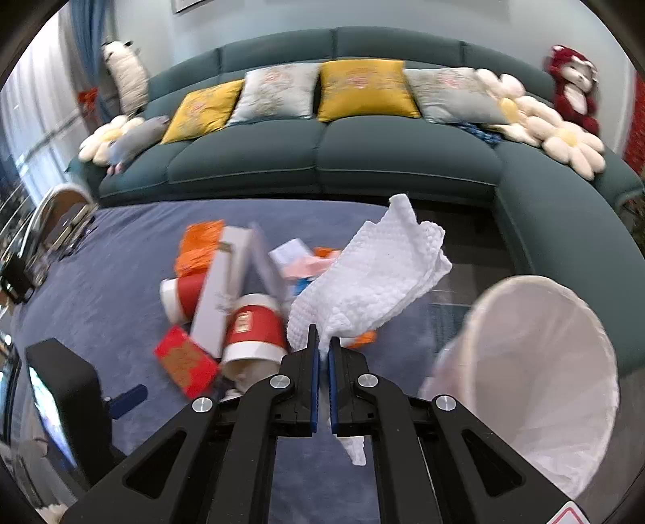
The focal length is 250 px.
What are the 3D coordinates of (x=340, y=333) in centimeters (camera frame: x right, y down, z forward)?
(0.7, 2.9, 11.5)

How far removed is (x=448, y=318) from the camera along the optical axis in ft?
2.484

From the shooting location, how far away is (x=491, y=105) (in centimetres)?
74.9

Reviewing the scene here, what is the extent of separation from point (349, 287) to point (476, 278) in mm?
922

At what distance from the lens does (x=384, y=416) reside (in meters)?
0.063

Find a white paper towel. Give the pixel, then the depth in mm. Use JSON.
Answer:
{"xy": [374, 277], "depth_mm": 127}

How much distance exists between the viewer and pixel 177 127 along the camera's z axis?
3.321 ft

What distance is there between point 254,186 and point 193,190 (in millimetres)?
303

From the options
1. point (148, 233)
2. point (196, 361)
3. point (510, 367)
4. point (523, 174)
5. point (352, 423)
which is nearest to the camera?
point (352, 423)

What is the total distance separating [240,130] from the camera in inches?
37.29

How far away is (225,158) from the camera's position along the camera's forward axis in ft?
2.844

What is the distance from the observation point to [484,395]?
28.3cm

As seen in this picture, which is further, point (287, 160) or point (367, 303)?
point (287, 160)

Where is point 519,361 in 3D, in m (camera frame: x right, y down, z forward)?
(0.292, 0.136, 0.271)

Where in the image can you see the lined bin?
(536, 362)

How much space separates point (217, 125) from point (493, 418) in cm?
143.2

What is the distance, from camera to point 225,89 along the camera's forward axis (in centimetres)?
102.5

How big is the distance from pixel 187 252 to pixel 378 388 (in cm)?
36.9

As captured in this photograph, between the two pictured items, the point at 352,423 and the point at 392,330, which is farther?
the point at 392,330
